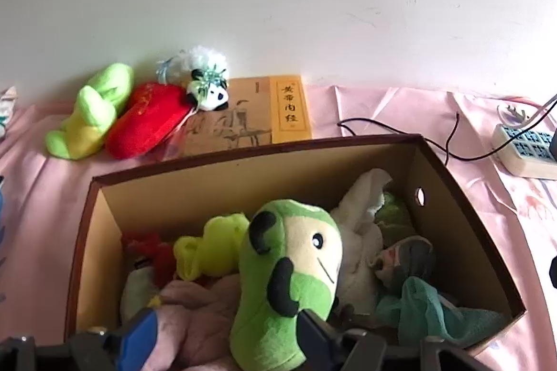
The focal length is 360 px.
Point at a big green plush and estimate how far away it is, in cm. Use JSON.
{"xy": [282, 279], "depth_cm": 18.4}
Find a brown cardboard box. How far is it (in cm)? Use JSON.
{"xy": [258, 159], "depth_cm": 31.5}
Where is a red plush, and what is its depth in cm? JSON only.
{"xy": [149, 121], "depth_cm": 47.2}
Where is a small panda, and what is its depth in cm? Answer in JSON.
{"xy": [211, 88], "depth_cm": 50.6}
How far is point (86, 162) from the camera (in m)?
0.504
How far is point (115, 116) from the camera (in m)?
0.505
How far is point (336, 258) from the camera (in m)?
0.244
